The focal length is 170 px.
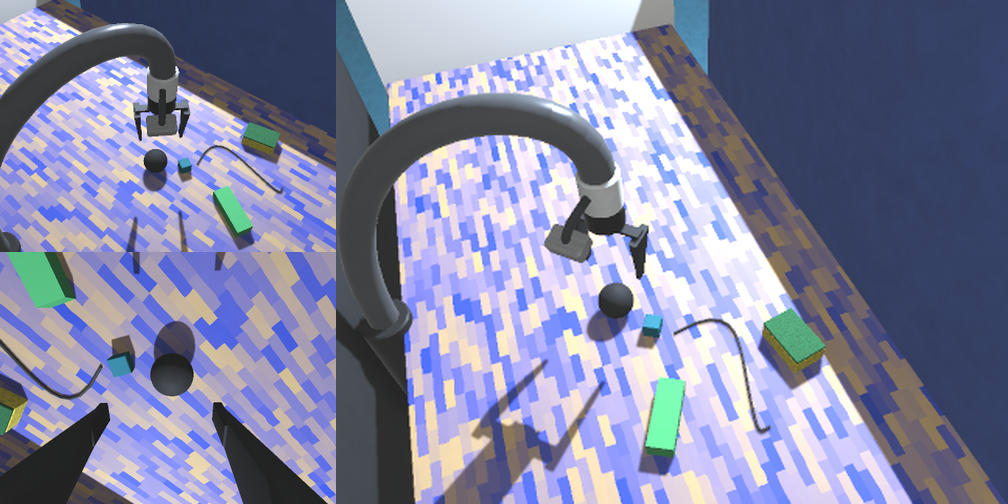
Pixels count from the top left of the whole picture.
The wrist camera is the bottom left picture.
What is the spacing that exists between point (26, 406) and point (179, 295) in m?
0.331

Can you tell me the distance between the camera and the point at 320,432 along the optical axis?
0.334m

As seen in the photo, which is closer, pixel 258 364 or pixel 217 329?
pixel 217 329

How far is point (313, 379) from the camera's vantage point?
0.959 feet

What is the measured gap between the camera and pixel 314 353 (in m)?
0.276

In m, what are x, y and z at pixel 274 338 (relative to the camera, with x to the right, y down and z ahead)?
(0.169, -0.062, 0.267)

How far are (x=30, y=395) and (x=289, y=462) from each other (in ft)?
1.743

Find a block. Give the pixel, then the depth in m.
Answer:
[120, 364], 0.252 m

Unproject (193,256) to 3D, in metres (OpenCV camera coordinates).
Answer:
(0.034, -0.163, 0.227)

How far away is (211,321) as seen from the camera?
0.257 m

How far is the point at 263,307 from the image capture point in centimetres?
25.0

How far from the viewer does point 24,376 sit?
28.9 cm

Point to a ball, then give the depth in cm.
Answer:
[172, 375], 22.2 cm

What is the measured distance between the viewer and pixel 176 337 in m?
0.266

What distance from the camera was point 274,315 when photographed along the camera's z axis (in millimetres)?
254

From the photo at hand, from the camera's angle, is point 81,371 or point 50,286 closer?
point 50,286

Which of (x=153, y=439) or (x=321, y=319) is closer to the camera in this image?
(x=321, y=319)

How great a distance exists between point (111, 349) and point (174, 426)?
0.182 metres

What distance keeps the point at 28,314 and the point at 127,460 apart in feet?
1.035
